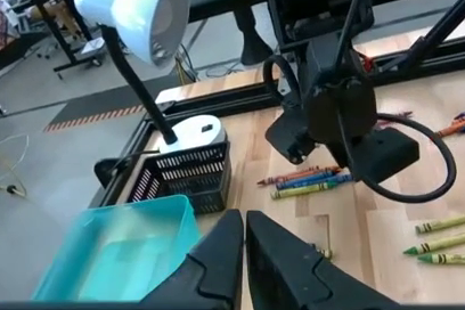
### After a vertical flip (top swapped with bottom), which half of the image would the white lamp at column 143, row 8 be in, left or right?
Left

### Hand placement for shoving the white lamp at column 143, row 8 away from the gripper: right or left side of it, from the camera's view?
Right

